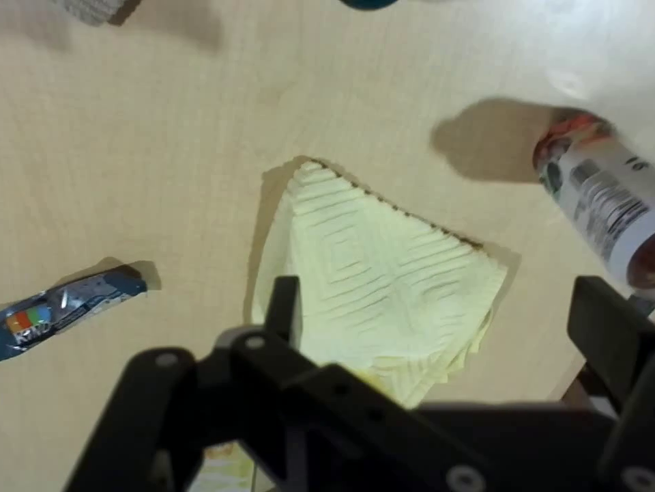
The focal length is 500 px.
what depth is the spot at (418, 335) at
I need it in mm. 441 mm
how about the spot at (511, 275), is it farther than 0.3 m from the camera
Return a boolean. true
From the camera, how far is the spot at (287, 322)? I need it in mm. 127 mm
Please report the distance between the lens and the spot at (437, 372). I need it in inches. 18.0 in
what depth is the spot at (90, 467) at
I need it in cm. 8.0 cm
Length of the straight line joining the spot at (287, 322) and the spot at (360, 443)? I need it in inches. 2.0 in
